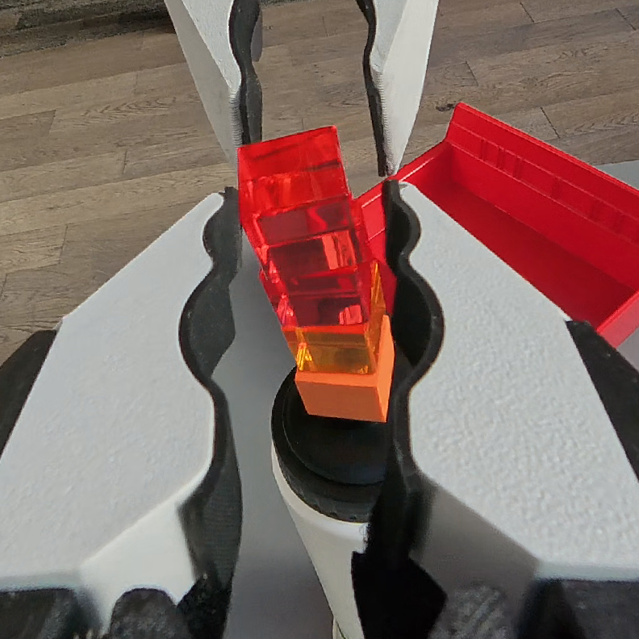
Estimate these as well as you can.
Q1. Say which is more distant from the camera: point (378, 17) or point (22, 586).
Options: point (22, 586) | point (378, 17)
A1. point (378, 17)

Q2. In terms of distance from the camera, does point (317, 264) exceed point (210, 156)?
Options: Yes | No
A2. No

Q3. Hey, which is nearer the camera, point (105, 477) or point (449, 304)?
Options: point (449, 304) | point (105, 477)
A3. point (105, 477)

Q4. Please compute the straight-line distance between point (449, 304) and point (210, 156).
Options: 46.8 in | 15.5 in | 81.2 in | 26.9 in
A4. 81.2 in

